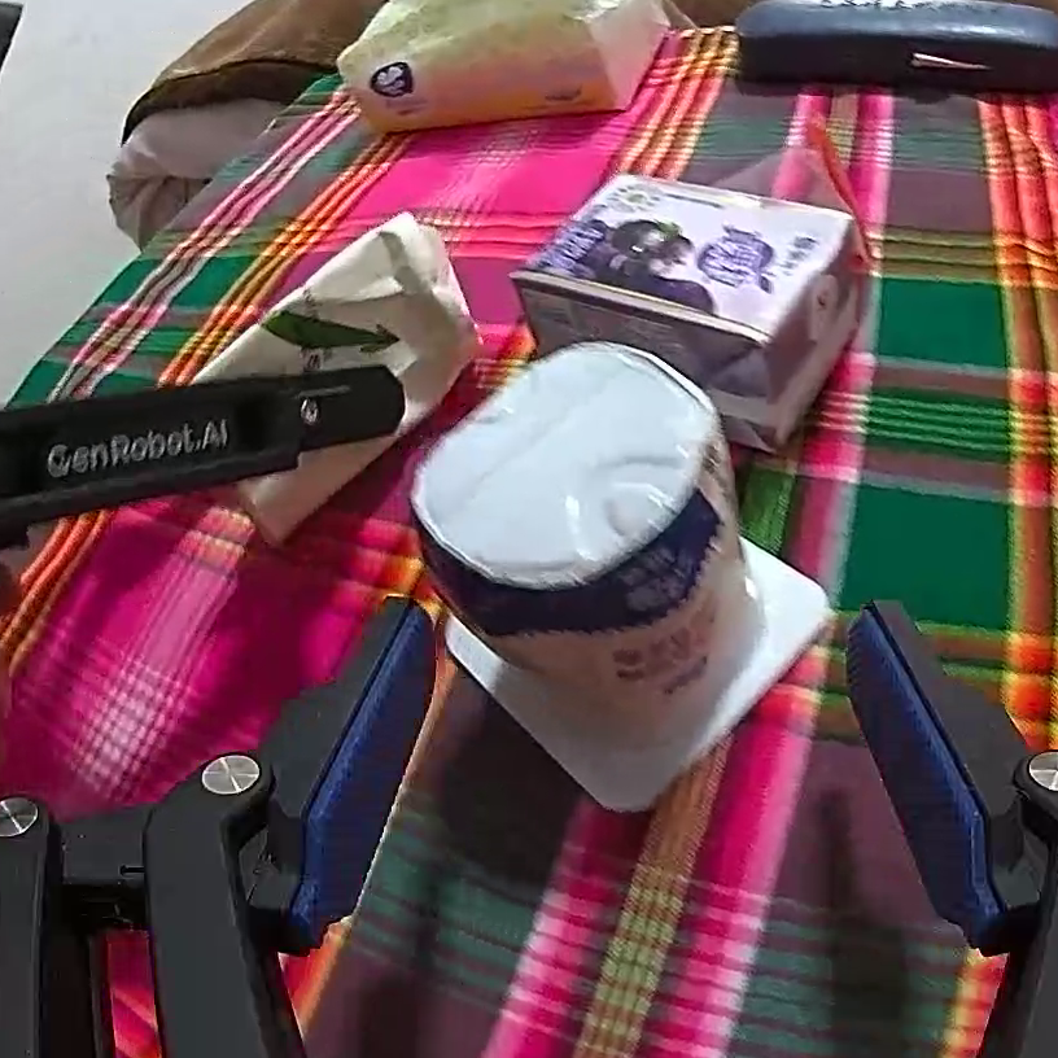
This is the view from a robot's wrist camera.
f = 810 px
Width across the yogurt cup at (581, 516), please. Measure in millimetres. 49 millimetres, roughly.
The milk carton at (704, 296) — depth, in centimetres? The camera is 17.2 centimetres from the milk carton at (704, 296).
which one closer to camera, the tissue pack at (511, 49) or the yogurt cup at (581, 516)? The yogurt cup is closer.
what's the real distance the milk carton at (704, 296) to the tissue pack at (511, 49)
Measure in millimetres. Roughly 199 millimetres.
